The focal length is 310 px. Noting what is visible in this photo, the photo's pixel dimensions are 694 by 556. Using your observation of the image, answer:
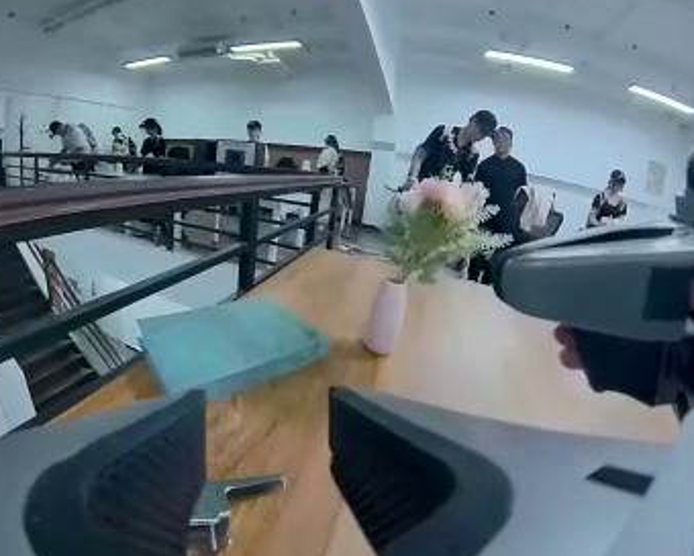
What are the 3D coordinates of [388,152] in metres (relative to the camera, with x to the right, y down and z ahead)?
(0.724, -1.973, 4.755)

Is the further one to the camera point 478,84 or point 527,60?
point 478,84

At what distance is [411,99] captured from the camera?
14.612 feet

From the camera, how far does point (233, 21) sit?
3435 mm

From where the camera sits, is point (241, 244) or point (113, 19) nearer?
point (241, 244)

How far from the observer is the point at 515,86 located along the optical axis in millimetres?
4139

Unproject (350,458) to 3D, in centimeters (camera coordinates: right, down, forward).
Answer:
(0.3, 6.5, 10.7)

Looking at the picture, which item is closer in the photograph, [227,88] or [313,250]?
[313,250]

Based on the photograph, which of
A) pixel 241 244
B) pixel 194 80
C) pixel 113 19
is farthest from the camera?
pixel 194 80

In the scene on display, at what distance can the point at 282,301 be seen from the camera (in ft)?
2.12

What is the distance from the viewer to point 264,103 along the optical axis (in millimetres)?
4623

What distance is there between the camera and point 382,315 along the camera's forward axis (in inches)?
20.44

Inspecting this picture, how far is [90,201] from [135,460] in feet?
1.58

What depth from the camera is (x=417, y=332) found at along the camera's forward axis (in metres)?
0.64

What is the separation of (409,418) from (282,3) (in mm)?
4696

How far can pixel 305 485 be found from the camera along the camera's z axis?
0.28 metres

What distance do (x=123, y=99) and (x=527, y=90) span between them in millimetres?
7065

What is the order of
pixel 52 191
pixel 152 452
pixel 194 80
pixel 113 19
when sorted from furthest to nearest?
pixel 194 80, pixel 113 19, pixel 52 191, pixel 152 452

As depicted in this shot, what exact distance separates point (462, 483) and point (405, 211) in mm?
443

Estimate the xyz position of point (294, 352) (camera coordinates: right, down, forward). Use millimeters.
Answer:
(-71, 106, 431)

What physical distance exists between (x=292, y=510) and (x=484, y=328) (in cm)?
59.6

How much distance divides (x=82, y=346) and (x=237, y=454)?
13.191 ft

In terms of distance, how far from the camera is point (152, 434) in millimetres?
75
